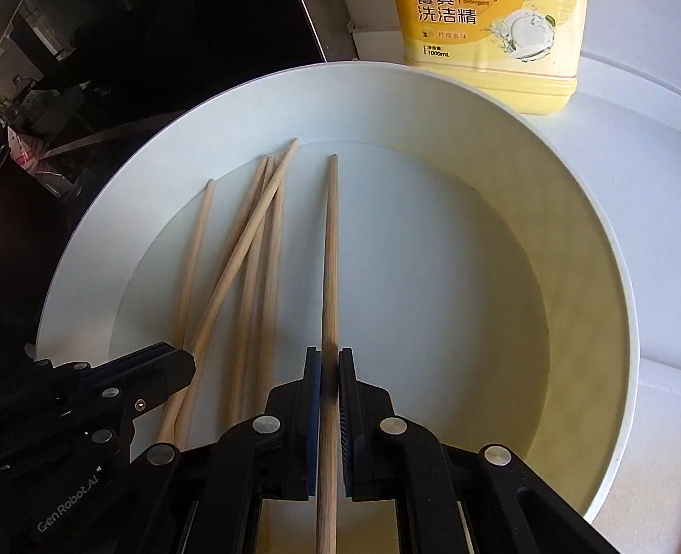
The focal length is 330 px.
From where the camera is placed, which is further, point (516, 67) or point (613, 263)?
point (516, 67)

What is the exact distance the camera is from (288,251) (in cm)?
18.2

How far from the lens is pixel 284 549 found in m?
0.12

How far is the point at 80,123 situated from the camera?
414 mm

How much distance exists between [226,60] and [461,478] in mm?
344

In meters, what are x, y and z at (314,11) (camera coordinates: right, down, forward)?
(-0.018, -0.211, 0.204)

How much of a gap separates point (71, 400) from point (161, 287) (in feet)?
0.39

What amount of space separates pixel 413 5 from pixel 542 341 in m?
0.21

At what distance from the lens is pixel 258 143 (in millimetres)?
213

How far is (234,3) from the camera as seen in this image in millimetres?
192

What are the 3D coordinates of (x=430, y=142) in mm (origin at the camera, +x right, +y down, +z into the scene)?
(51, -76, 173)

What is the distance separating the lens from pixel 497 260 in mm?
152

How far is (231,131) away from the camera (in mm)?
201

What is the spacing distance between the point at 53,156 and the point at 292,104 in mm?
728

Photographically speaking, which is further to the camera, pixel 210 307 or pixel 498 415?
pixel 210 307

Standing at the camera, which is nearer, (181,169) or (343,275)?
(343,275)

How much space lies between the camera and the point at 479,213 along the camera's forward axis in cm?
16.5
